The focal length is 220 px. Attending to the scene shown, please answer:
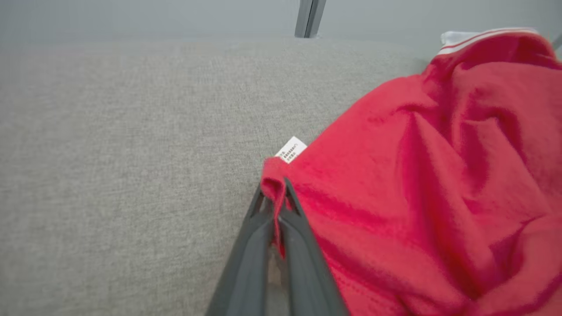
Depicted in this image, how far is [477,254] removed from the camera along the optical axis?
0.100m

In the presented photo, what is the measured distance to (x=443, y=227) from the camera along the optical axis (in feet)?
0.373

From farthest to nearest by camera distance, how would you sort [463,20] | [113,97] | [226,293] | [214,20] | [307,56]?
1. [463,20]
2. [214,20]
3. [307,56]
4. [113,97]
5. [226,293]

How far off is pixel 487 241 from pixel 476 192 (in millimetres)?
32

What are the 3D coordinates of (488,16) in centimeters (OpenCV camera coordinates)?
(64.8, -47.4, 61.8)

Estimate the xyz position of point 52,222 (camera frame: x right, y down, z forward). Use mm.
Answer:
(-114, 27, 101)

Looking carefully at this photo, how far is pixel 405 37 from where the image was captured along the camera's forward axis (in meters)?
0.628

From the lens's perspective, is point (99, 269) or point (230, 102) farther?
point (230, 102)

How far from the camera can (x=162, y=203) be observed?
11.4 centimetres

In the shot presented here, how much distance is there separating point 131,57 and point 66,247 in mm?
174

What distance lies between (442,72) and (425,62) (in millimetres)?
88

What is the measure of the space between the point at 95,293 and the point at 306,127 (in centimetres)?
15.0

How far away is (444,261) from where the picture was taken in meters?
0.108

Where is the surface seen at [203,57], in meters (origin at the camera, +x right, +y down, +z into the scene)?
(-0.074, -0.107, 0.205)

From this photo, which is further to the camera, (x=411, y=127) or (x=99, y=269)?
(x=411, y=127)

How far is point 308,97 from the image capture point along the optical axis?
183 millimetres

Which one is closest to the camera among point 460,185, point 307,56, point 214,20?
point 460,185

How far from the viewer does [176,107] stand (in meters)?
0.156

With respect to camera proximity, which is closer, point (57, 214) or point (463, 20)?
point (57, 214)

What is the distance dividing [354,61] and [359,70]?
1.9 centimetres

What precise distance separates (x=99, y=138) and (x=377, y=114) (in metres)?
0.195

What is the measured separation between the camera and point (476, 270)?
97mm

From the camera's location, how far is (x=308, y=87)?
19.3 centimetres
